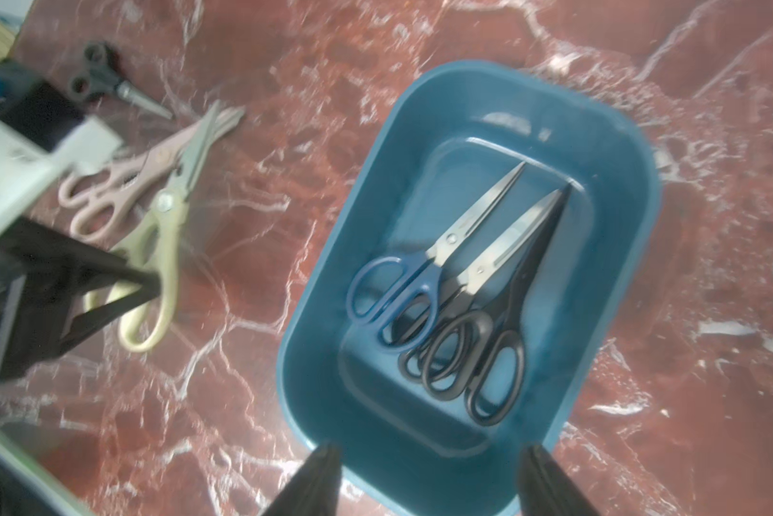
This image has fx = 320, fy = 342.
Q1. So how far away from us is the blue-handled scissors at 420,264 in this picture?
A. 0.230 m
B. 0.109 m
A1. A

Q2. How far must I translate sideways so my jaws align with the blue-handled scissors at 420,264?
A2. Left 0.007 m.

